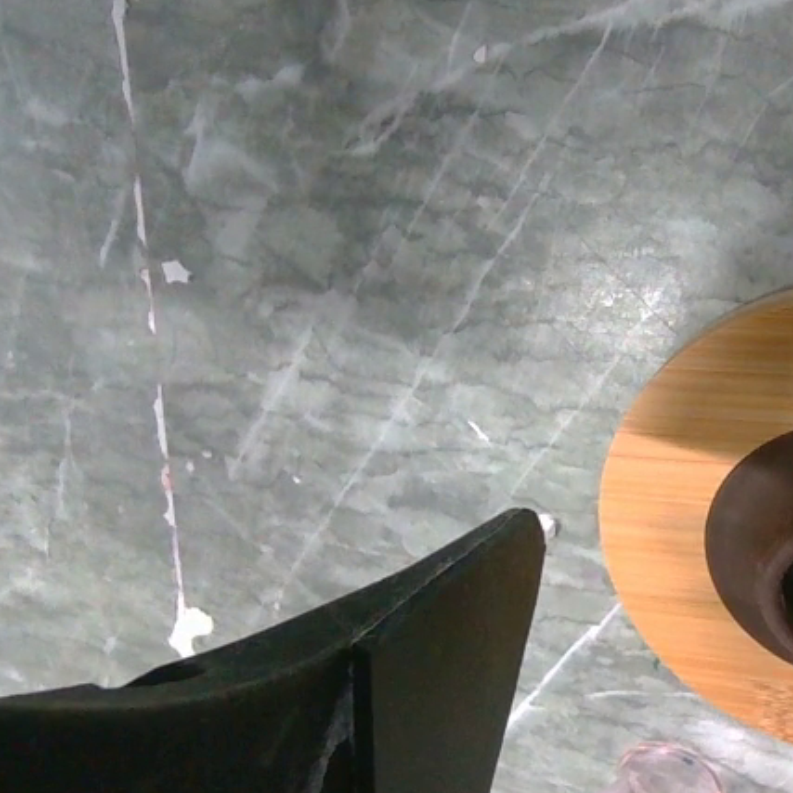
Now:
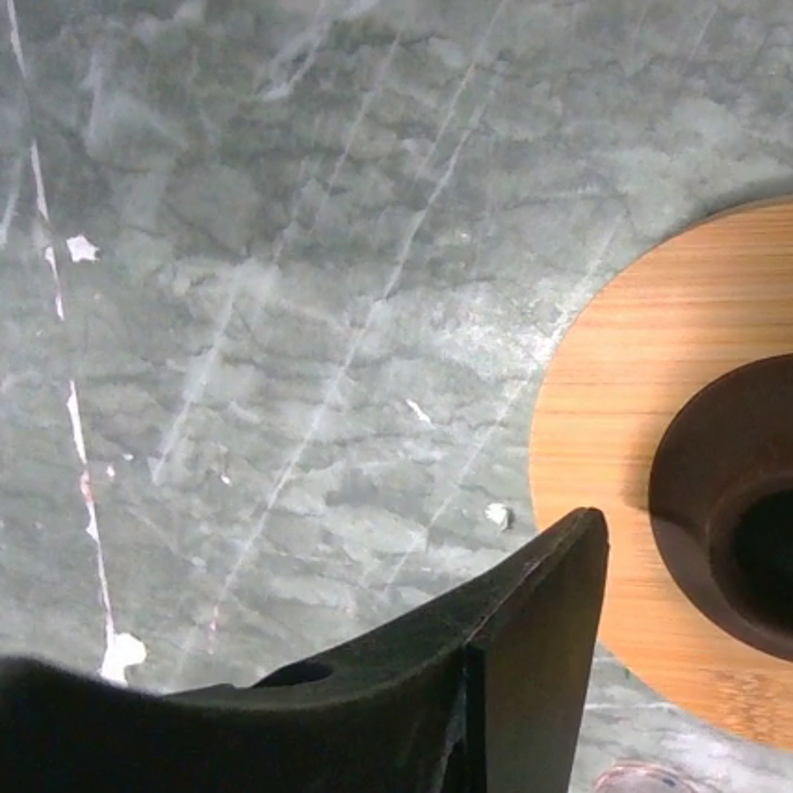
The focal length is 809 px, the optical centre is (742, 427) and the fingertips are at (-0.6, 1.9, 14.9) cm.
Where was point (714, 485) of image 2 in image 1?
[767, 529]
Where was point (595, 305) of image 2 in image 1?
[662, 368]
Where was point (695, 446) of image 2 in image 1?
[751, 494]
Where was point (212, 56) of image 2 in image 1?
[306, 114]
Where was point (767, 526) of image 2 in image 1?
out of view
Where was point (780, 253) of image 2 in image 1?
out of view
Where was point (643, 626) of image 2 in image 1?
[679, 633]
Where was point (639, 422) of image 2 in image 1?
[700, 469]
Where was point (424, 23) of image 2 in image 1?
[502, 99]
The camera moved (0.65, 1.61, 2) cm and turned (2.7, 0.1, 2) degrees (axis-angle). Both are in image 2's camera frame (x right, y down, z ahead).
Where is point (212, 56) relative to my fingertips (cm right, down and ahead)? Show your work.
In image 1: (306, 114)
Lens distortion: small
Without the rotation = (306, 114) rotated by (-2.7, -0.1, -2) degrees = (302, 172)
Parallax in y = 172 - 56 = 116 px
Pixels from centre = 172 - 427 = -255 px
Depth = (focal length * move down - pixels from centre * move ahead) / parallax = (809 * 1.61 - (-255) * 2) / 116 = (1302.49 - (-510)) / 116 = 1812.49 / 116 = 15.6 cm
Right of the camera ≈ -10.4 cm
Down from the camera ≈ -7.2 cm
From the fingertips = (right, down, depth) - fingertips = (-10.4, -7.2, 15.6) - (-0.6, 1.9, 14.9) = (-9.8, -9.1, 0.7) cm
Between the fingers? no
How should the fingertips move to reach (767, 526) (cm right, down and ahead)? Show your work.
In image 1: out of view, so can't triangulate
Estimated depth ≈ 14.7 cm
Right of the camera = (x - centre x) * depth / focal length = (767 - 742) * 14.7 / 809 = 0.5 cm
Down from the camera = (y - centre y) * depth / focal length = (526 - 427) * 14.7 / 809 = 1.8 cm
From the fingertips = (right, down, depth) - fingertips = (0.5, 1.8, 14.7) - (-0.6, 1.9, 14.9) = (1.1, -0.1, -0.2) cm
Between the fingers? yes
